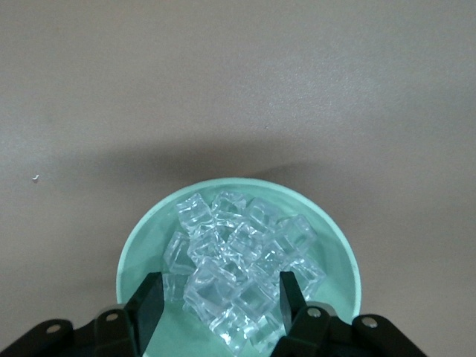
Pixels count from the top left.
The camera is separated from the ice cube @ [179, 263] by 18.7 centimeters.
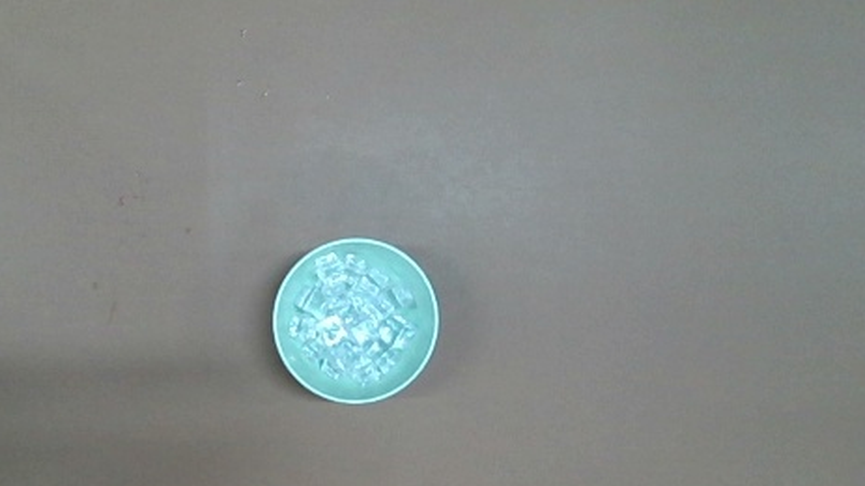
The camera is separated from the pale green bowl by 60.1 centimeters.
